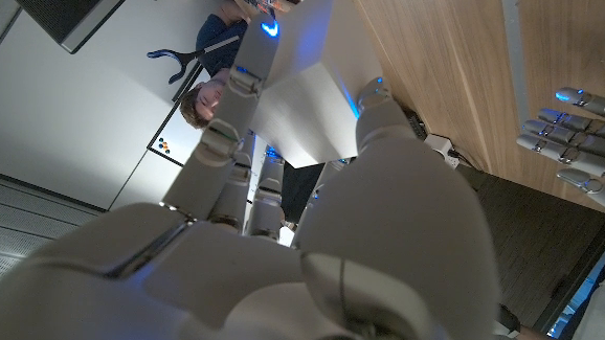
i need the depth for the surface at 41,8
a: 52.8 cm
b: 15.0 cm
c: 28.2 cm
d: 98.9 cm
a
From the camera's viewpoint, is the surface at 124,194 closer in than the surface at 498,146?
a: Yes
b: No
b
Given the surface at 74,105 and the surface at 253,58, return the one farther from the camera.
a: the surface at 74,105
b: the surface at 253,58
a
Depth to the surface at 550,303, please.
a: 127.8 cm
b: 75.3 cm
a
Is the surface at 546,35 less than 80 cm out from the lens?
a: Yes
b: No
a
Give the 3D distance separating the surface at 41,8 and the surface at 74,105.
a: 50.9 cm
b: 89.3 cm
c: 156.6 cm
d: 274.6 cm
c
